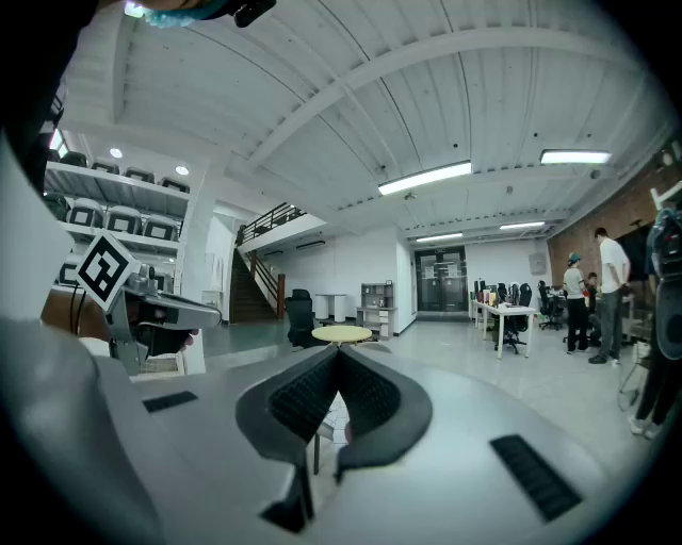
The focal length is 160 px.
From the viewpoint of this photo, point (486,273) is 4.053 m away.
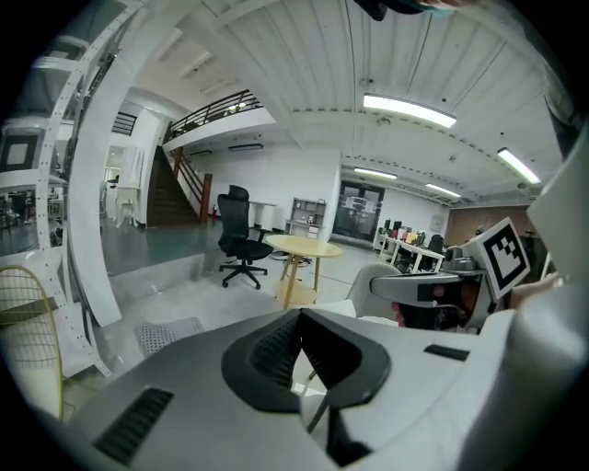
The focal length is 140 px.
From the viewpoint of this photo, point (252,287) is 1.576 m away.
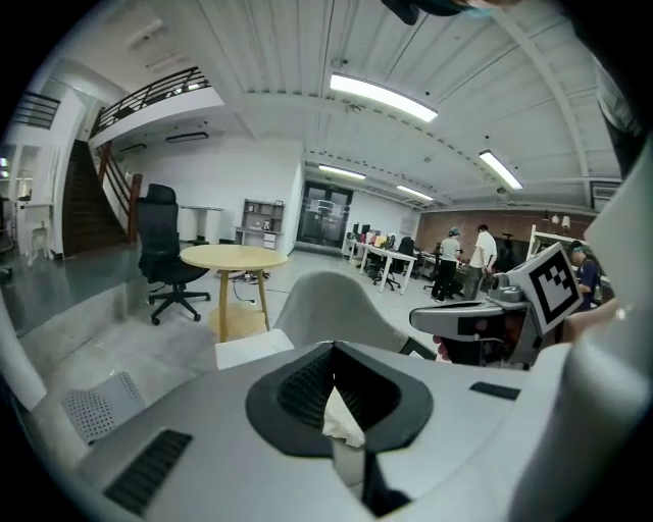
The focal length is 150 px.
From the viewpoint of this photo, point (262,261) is 0.727 m away.
